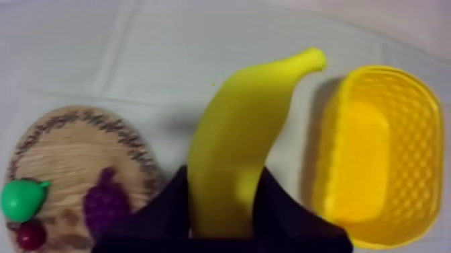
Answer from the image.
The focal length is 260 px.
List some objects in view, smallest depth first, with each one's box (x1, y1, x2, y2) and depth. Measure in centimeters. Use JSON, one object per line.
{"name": "green toy fruit", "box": [1, 180, 50, 222], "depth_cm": 27.7}
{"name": "red toy fruit", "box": [15, 220, 47, 250], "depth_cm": 28.0}
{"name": "purple toy grapes", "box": [83, 168, 131, 237], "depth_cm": 28.4}
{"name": "round wooden board", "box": [7, 106, 162, 253], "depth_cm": 33.9}
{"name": "yellow plastic basket", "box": [313, 66, 444, 249], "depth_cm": 36.1}

